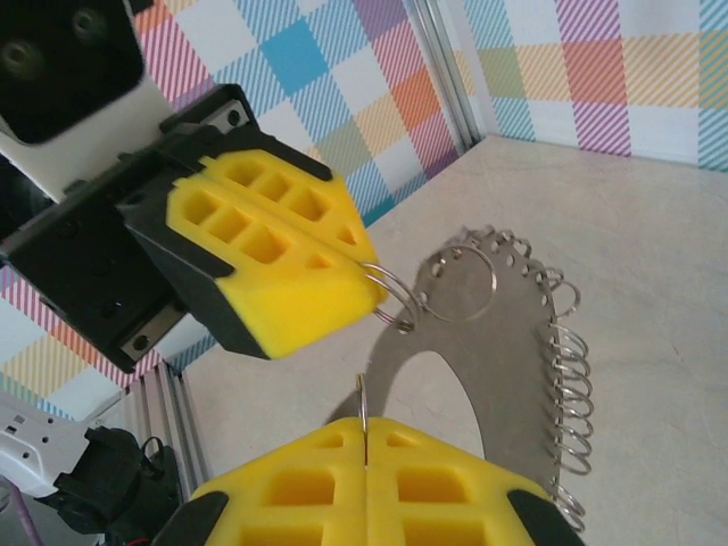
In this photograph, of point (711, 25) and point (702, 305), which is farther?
point (711, 25)

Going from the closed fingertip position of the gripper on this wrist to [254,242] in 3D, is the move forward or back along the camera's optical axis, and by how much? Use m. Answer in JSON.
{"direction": "forward", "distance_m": 0.027}

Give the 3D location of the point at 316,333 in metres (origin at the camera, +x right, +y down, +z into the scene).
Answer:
(-0.012, 0.016, 0.124)

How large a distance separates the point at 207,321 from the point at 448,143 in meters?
0.85

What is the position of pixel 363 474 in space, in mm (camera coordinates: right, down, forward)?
(1, 31, 68)

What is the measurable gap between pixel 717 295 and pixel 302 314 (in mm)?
473

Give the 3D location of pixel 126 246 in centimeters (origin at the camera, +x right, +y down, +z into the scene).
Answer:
(-7.4, -0.9, 14.1)

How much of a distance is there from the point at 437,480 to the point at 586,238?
21.99 inches

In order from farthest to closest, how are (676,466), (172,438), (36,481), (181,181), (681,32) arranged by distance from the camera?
(172,438)
(681,32)
(36,481)
(676,466)
(181,181)

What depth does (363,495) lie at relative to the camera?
0.06 metres

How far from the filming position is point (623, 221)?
54.7cm

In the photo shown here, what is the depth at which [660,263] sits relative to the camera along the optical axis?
480 millimetres

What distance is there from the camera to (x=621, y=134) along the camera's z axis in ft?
2.05

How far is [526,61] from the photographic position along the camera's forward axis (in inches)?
26.86

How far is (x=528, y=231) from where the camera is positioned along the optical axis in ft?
2.01

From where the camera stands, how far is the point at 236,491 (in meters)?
0.07

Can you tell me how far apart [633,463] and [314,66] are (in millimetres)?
683

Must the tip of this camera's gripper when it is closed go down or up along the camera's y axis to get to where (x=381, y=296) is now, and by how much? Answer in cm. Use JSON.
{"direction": "up", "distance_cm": 2.9}

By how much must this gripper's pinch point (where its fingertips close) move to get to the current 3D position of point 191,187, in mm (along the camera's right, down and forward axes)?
(-49, -60, 35)

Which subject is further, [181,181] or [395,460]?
[181,181]

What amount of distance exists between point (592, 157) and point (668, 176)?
0.12 m

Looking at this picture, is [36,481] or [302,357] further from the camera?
[302,357]

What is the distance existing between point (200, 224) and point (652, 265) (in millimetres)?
512

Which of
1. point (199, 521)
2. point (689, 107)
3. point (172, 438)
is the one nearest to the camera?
point (199, 521)

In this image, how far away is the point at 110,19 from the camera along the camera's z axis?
0.11 m

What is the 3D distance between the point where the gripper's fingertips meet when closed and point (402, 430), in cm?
1.3

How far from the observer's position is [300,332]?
0.401 feet
